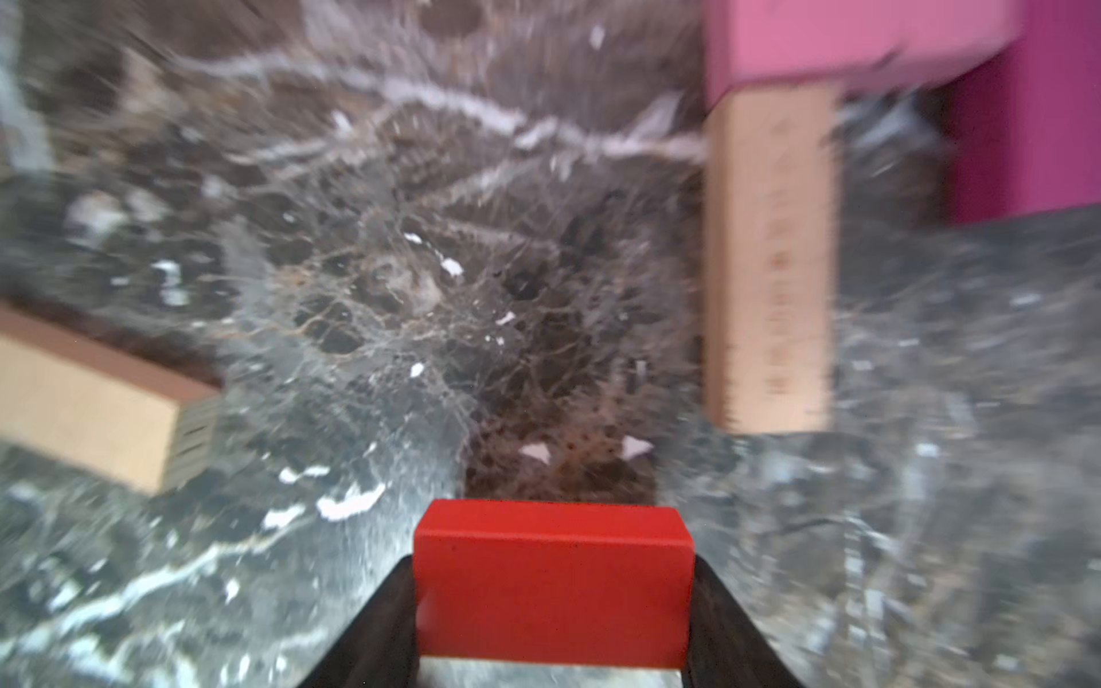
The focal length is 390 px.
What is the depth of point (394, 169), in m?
0.104
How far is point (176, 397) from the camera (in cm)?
10.1
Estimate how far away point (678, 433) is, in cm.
11.1
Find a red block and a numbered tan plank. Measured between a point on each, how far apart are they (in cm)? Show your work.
Red block: pixel (548, 583), depth: about 8.3 cm
Numbered tan plank: pixel (770, 202), depth: about 9.0 cm
Gap across the image: about 9.4 cm
Depth gap = 9.0 - 8.3 = 0.7 cm
Distance = sqrt(gap across the image^2 + depth gap^2) = sqrt(9.4^2 + 0.7^2) = 9.4 cm
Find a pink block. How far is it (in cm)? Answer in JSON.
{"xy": [1003, 165], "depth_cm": 8.9}
